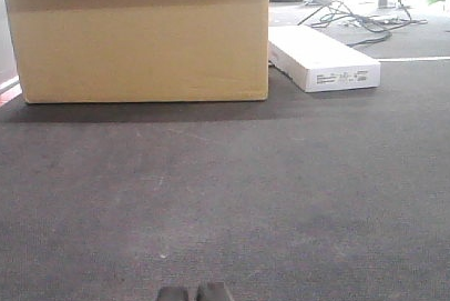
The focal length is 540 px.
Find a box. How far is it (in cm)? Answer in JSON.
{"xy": [165, 28], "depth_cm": 94.1}
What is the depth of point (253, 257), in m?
0.48
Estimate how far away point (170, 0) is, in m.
0.92
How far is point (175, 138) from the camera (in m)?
0.81
